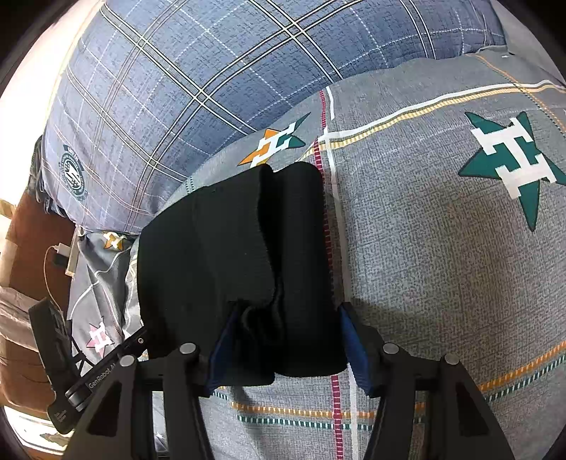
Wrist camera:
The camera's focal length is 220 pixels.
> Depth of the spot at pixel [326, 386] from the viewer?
4.4 inches
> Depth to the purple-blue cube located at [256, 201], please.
I can't answer that: there isn't a purple-blue cube in the photo.
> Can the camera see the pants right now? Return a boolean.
true
